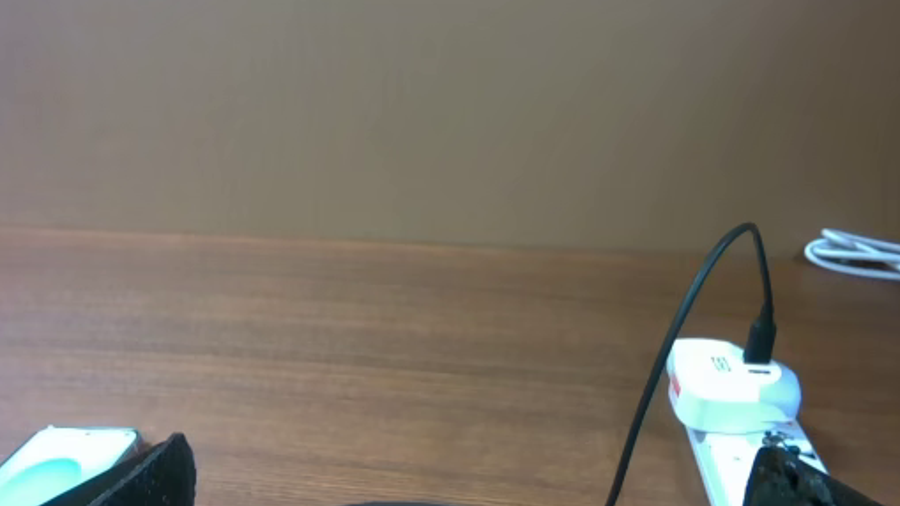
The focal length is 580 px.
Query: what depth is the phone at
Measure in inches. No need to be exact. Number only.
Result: 13
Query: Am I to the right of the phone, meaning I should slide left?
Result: Yes.
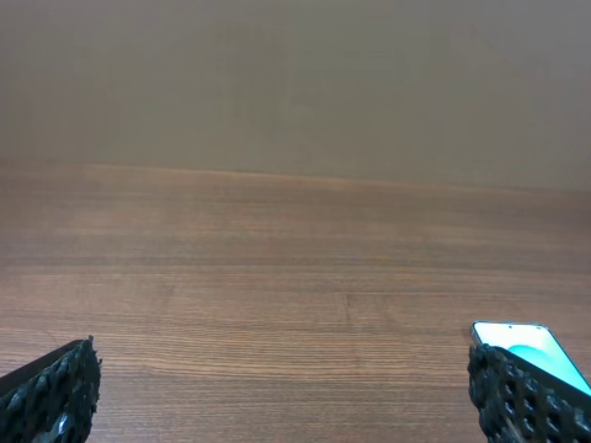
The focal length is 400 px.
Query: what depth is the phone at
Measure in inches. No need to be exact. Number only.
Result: 13
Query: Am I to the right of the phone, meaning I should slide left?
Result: No.
